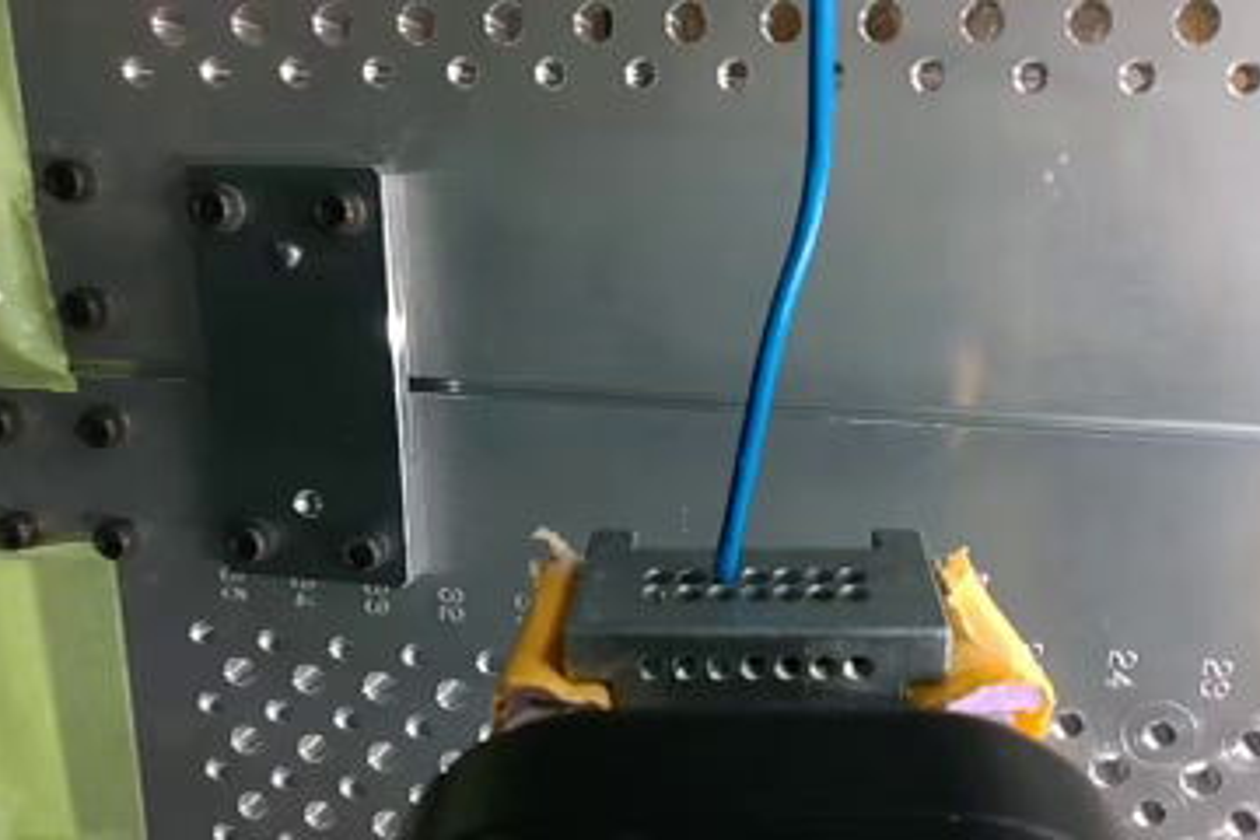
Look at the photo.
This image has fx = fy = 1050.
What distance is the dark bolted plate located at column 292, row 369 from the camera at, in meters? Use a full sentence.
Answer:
The camera is separated from the dark bolted plate located at column 292, row 369 by 0.251 meters.
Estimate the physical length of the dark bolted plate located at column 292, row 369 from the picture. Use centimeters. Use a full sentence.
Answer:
A ruler laid along the dark bolted plate located at column 292, row 369 would read about 9.8 centimeters.
